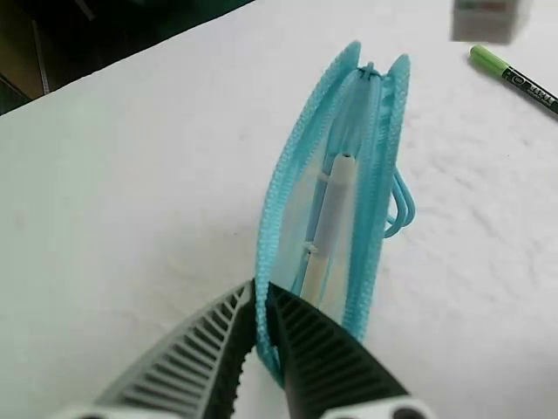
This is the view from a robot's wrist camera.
depth from camera for pixel (438, 210)
Give it in mm. Format: JSON
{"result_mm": 292}

depth from camera for pixel (475, 223)
Give it in mm. Format: JSON
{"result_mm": 285}

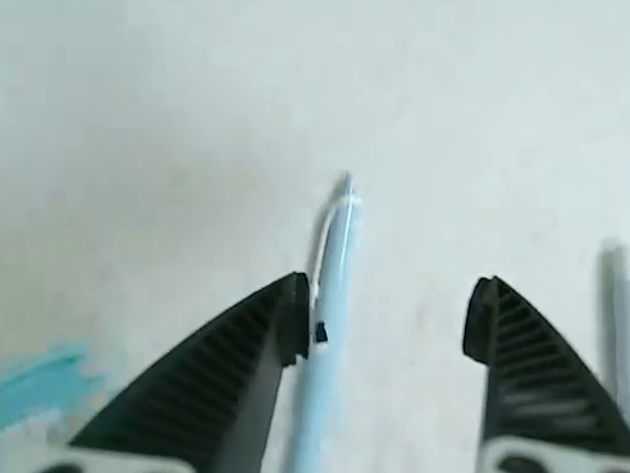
depth from camera for the blue pen at (331, 262)
Give it in mm. Format: JSON
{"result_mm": 257}

depth from camera for pixel (396, 349)
Give it in mm. Format: JSON
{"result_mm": 248}

